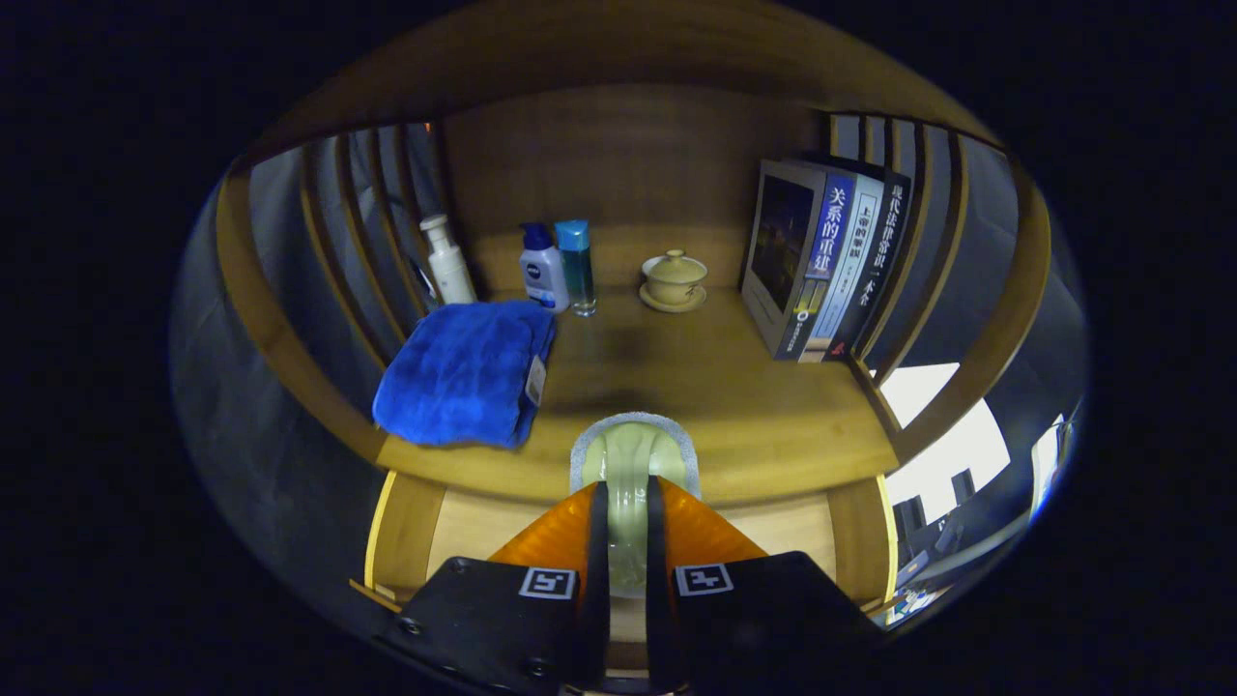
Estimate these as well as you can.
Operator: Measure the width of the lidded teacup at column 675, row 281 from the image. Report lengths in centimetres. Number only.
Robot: 7.5
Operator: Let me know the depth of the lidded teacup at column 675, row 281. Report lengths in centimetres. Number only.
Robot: 37.1
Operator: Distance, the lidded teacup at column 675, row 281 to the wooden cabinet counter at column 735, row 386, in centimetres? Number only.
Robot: 16.0
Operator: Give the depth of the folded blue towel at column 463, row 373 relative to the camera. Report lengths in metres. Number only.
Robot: 0.266
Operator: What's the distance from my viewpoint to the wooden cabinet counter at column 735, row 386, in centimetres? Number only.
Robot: 31.9
